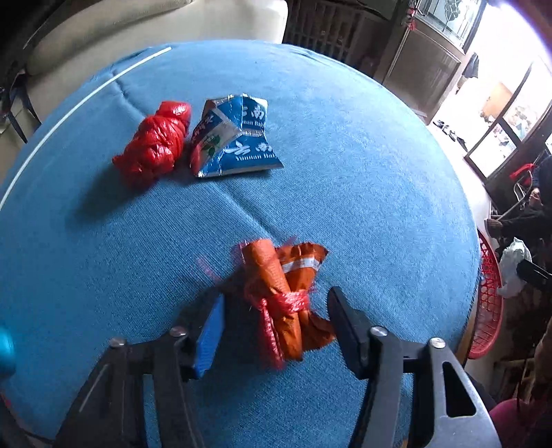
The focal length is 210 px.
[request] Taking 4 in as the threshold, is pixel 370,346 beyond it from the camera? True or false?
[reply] False.
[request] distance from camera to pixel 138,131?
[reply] 129 mm.
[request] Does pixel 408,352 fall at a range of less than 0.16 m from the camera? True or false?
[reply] True.
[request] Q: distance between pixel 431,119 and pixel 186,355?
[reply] 2465 mm.
